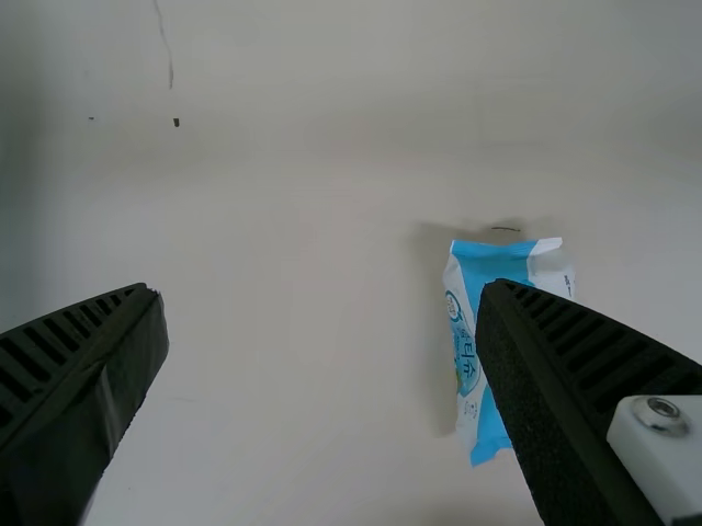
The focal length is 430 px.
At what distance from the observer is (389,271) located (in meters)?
0.311

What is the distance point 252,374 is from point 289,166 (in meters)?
0.149

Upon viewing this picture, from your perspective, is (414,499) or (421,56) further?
(421,56)

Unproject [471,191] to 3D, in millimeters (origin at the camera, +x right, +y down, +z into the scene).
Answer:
(92, -50, 327)

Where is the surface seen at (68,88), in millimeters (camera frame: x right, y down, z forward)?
(-198, -118, 296)

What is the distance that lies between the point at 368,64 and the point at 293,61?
0.057 meters

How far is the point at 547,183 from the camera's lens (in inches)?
13.23

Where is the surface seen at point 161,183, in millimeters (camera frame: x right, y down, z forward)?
(-132, -51, 297)

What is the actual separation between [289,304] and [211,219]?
8.0 centimetres

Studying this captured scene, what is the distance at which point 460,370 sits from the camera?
296mm

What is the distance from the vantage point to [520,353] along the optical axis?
8.8 centimetres

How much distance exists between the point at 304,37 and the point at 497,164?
0.177 meters

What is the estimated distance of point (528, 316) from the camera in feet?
0.323

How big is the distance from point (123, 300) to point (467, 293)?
21.3 centimetres

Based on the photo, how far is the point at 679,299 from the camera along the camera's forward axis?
34.0cm

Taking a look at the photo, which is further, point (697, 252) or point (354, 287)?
point (697, 252)

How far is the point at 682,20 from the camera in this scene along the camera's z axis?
1.212ft

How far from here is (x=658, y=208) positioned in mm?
347

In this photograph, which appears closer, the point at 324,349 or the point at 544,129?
the point at 324,349

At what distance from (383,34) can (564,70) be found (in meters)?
0.153

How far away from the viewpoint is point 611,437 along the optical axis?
2.59 inches
